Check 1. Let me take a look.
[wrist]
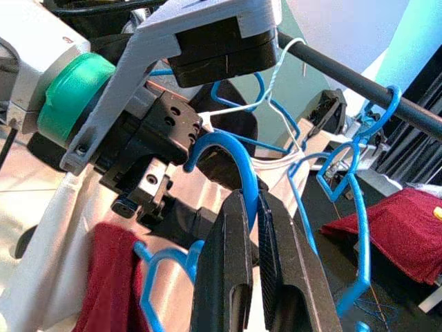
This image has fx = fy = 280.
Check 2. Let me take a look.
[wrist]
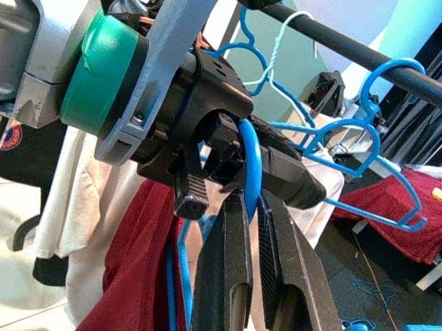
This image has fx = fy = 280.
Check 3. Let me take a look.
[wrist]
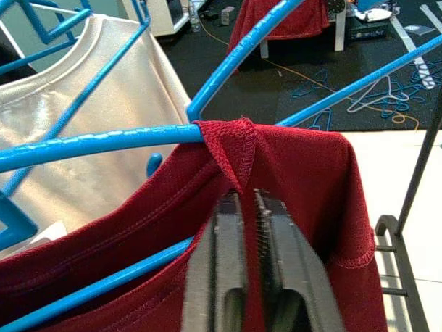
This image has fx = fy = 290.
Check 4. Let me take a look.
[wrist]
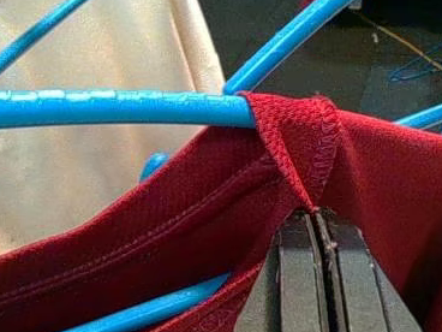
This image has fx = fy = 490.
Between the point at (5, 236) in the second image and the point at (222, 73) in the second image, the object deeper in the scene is the point at (5, 236) in the second image.
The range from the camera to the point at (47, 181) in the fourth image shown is 40.0 centimetres.
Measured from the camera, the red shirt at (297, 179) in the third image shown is 12.2 centimetres away.
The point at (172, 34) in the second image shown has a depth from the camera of 9.2 centimetres.
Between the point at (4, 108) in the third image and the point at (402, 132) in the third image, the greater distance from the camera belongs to the point at (402, 132) in the third image.
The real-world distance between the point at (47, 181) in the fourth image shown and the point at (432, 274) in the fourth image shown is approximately 33.3 centimetres.
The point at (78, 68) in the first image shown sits 13.4 centimetres from the camera.
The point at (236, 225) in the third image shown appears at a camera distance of 8.2 centimetres.
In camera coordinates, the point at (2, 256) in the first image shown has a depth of 83.1 centimetres.
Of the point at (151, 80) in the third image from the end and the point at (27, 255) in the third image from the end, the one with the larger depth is the point at (27, 255) in the third image from the end.
